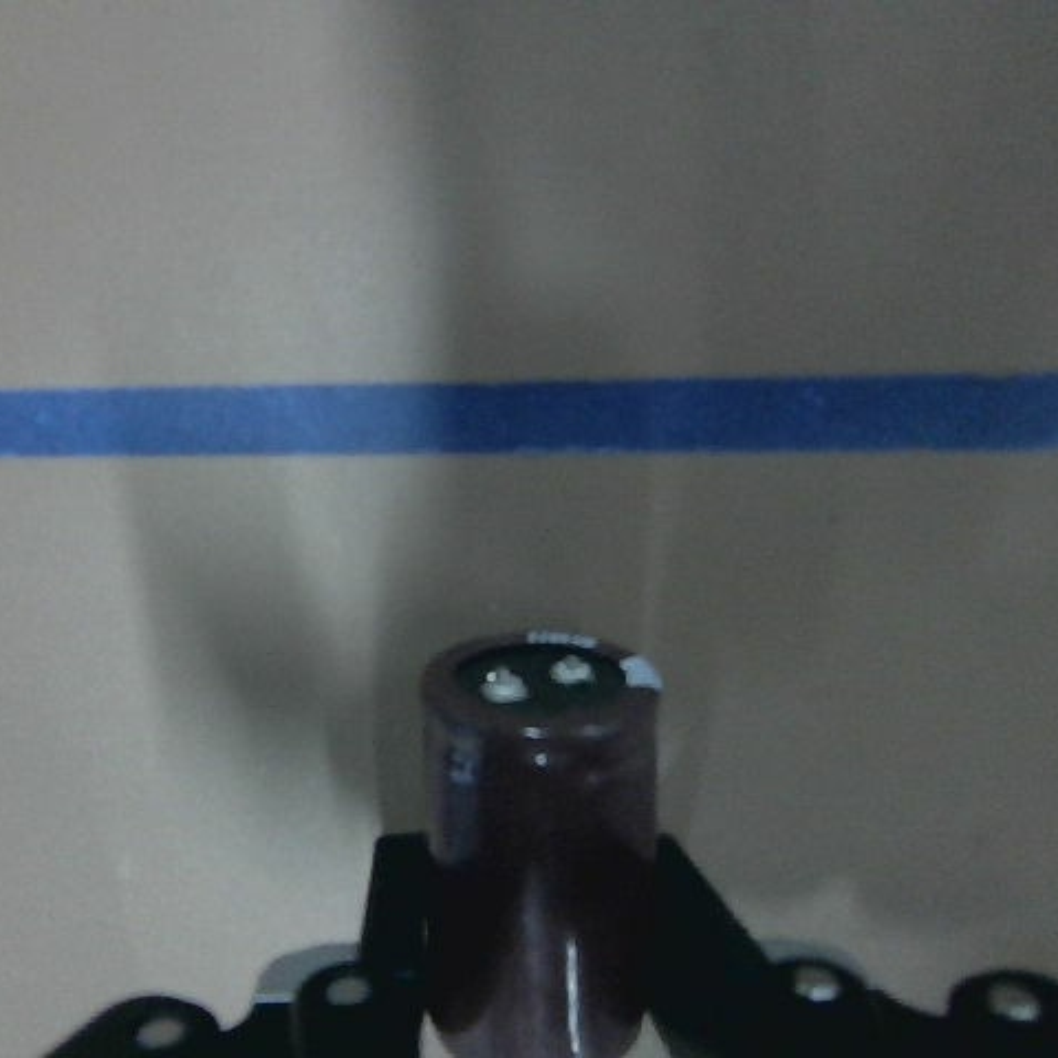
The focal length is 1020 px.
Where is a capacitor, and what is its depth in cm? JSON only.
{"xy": [538, 726], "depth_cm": 12.4}
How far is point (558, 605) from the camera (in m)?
0.158
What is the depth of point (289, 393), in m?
0.154
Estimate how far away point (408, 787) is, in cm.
17.1
